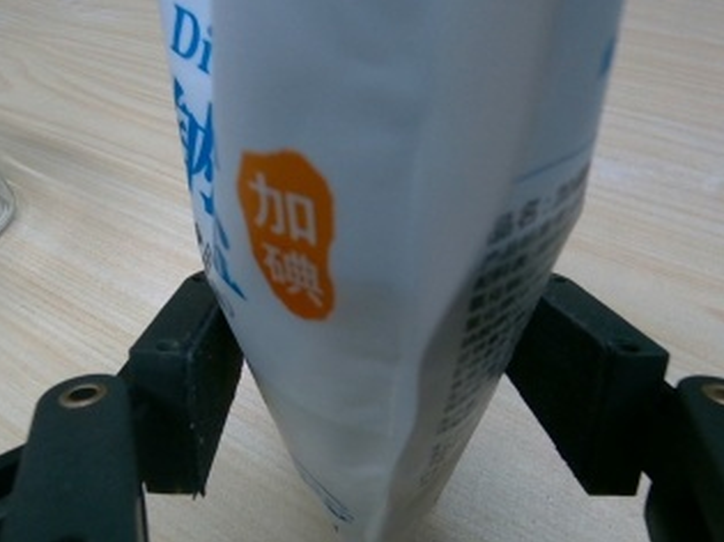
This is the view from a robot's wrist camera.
Operator: Find the depth of point column 644, row 318.
Robot: Around 180mm
Operator: Find the depth of point column 686, row 279.
Robot: Around 192mm
Operator: Find the depth of point column 58, row 70.
Robot: Around 287mm
